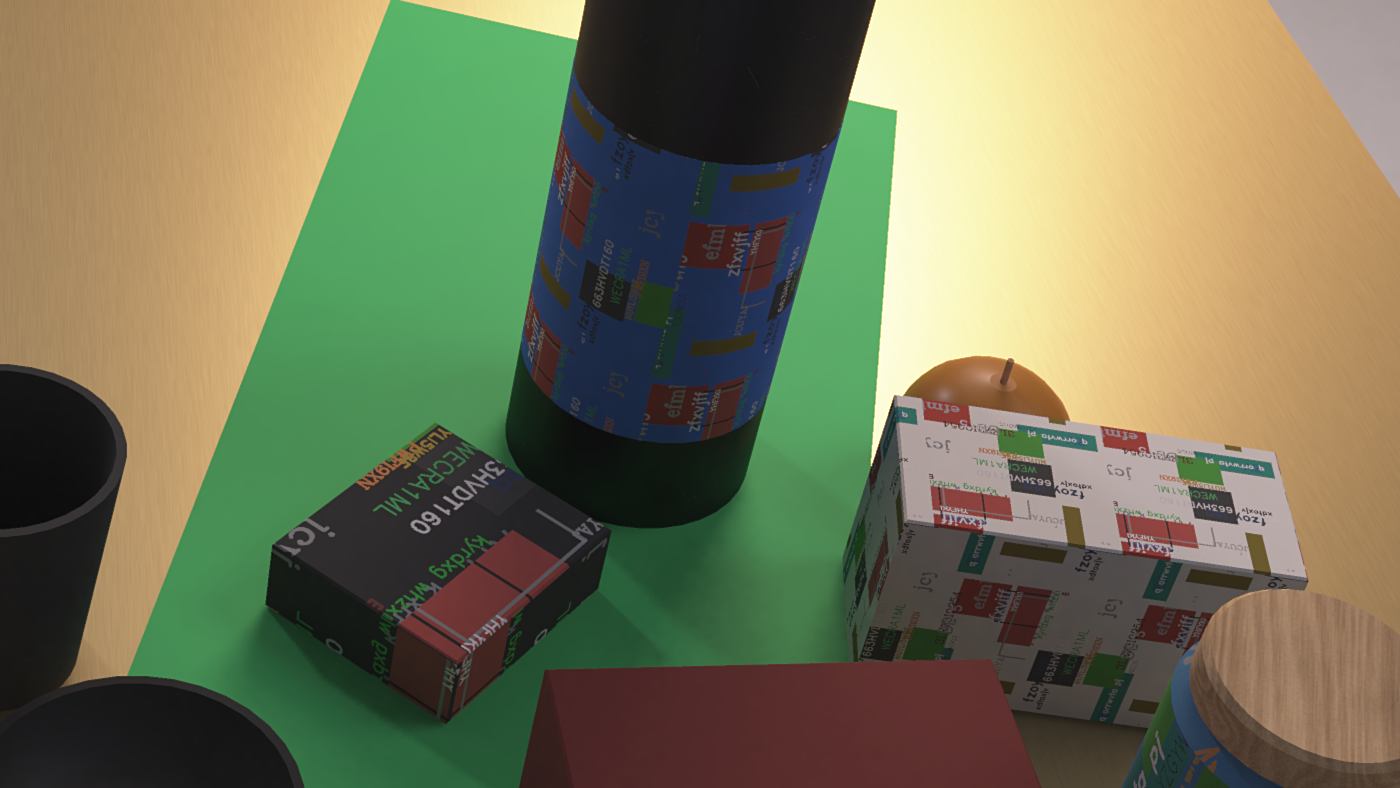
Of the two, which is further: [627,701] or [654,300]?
[654,300]

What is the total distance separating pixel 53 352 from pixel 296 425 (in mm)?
90

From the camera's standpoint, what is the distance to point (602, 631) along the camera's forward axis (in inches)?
32.51

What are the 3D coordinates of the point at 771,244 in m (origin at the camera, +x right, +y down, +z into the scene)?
(0.023, -0.047, 0.799)

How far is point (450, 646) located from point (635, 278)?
131 millimetres

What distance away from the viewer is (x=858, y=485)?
0.906 metres

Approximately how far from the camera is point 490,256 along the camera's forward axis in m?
0.967

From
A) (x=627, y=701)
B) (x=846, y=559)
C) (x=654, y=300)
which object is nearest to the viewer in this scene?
(x=627, y=701)

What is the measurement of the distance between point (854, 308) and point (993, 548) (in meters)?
0.218

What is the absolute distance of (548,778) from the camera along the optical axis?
2.291ft

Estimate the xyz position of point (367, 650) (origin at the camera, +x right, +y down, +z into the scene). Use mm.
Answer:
(-104, 80, 786)

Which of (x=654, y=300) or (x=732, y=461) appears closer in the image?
(x=654, y=300)

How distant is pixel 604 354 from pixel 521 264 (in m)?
0.154

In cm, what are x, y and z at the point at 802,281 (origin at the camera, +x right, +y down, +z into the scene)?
(4.0, -4.4, 99.3)

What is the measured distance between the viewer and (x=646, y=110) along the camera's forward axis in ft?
2.503

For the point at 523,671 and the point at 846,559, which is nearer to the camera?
the point at 523,671

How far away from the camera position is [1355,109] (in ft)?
8.457

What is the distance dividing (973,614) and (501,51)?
38.9cm

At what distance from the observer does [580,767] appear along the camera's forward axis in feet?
2.225

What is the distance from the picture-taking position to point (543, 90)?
41.75 inches

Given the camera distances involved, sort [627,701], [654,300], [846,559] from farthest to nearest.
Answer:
1. [846,559]
2. [654,300]
3. [627,701]

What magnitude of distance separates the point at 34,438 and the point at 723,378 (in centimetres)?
22.2

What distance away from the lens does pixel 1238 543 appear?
80.1 centimetres
